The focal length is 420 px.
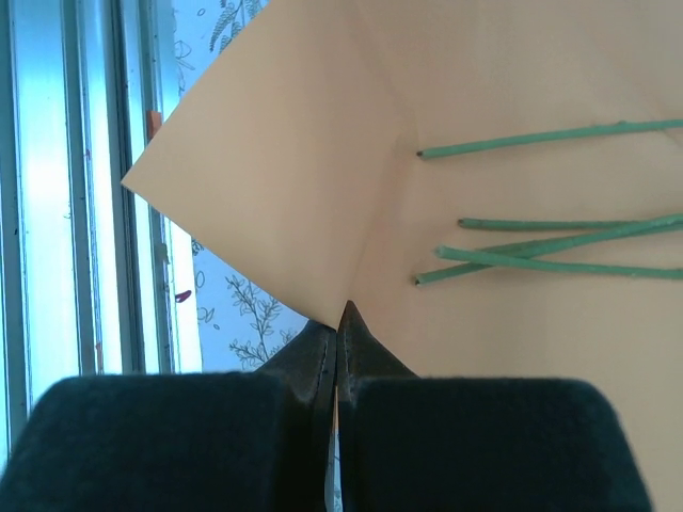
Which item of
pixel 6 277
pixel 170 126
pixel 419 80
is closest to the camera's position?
pixel 170 126

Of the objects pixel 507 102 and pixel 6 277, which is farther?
pixel 507 102

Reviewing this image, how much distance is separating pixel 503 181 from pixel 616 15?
142mm

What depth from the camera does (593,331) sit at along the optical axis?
0.802ft

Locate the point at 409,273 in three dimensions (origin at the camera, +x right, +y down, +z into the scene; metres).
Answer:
(0.035, 0.010, 0.225)

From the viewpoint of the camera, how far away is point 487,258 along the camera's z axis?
23.3cm

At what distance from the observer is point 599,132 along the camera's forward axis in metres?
0.256

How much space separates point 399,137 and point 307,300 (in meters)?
0.142

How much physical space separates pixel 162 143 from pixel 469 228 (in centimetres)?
17.7

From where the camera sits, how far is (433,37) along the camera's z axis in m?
0.240

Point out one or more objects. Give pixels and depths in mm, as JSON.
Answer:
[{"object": "sheet", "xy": [502, 352], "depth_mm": 232}]

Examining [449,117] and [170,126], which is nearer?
[170,126]

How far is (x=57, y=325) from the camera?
7.54 inches

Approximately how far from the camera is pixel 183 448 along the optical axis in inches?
1.22

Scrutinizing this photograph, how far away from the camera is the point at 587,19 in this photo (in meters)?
0.263

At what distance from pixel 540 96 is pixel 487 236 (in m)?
0.094

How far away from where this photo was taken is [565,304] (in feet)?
0.795

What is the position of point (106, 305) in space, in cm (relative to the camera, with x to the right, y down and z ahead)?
(-11.2, 2.4, 19.6)
